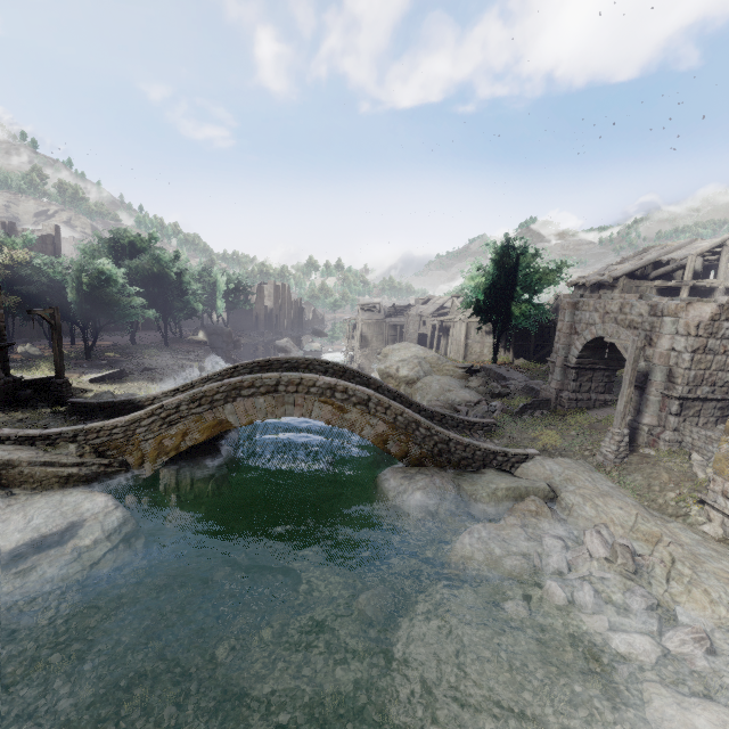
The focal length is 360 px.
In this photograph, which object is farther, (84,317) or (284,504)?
(84,317)

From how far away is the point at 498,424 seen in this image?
779 inches

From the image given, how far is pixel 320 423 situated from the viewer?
23531 millimetres

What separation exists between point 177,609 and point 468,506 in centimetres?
937

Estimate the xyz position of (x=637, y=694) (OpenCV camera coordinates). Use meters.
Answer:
(5.23, 6.32, 6.98)

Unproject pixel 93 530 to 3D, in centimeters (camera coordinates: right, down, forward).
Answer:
(-793, 486, 1068)

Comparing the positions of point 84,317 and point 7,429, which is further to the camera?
point 84,317

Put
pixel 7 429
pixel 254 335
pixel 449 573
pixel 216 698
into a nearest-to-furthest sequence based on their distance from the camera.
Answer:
pixel 216 698 → pixel 449 573 → pixel 7 429 → pixel 254 335

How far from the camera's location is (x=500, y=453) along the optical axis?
15148mm

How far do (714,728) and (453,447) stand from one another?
9.43 m

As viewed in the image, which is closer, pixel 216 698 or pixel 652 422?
pixel 216 698

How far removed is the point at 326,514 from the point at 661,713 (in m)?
9.65

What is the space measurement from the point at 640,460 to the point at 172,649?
16178 mm

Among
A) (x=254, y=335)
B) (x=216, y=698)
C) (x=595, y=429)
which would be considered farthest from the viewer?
(x=254, y=335)

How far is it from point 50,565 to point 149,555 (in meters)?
2.29

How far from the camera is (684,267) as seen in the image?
23.4 meters

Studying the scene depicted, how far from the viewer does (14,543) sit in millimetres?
9617

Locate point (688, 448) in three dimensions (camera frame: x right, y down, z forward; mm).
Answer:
(12398, 3203, 13945)

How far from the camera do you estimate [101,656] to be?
7.88 meters

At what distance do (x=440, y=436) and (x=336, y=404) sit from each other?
441 cm

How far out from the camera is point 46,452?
1230 cm

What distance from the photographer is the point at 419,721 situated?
6777 mm

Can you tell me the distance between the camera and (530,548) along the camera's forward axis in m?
10.7
